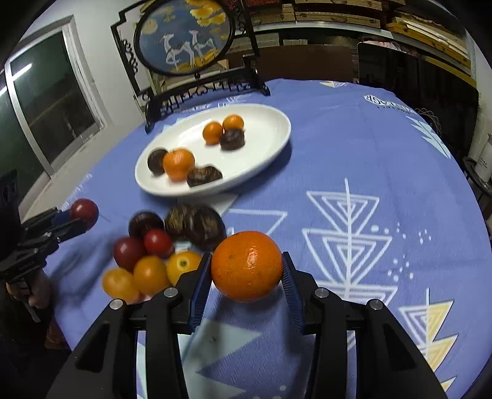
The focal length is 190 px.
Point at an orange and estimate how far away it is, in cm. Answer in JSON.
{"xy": [246, 261], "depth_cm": 9.9}
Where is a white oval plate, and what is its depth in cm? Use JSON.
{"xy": [267, 126], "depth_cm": 29.6}
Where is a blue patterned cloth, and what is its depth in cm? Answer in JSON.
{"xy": [371, 207], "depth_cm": 17.2}
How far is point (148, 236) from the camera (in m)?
0.17
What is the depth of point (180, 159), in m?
0.23
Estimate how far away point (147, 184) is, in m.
0.24
